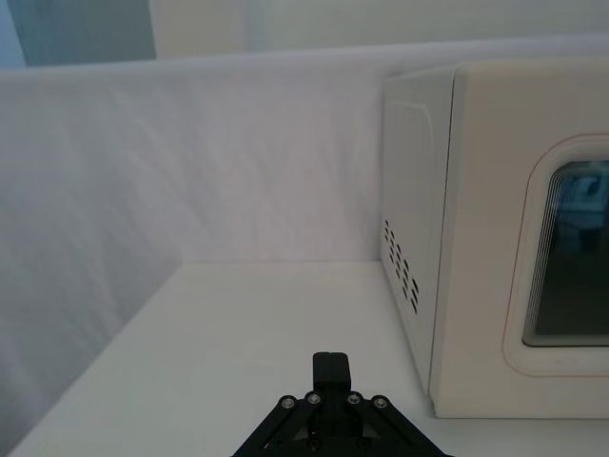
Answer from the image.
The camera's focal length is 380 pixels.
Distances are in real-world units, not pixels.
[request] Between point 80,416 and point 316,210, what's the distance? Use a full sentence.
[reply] Measured in 3D, the distance from point 80,416 to point 316,210 is 357mm.
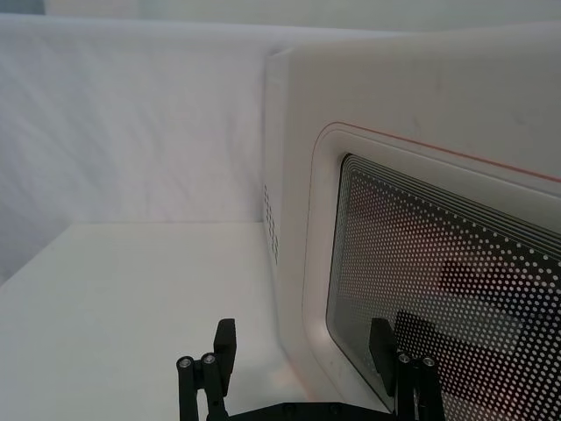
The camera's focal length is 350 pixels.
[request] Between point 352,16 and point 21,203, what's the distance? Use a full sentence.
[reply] Measured in 3D, the distance from point 352,16 to point 21,203 is 601mm.
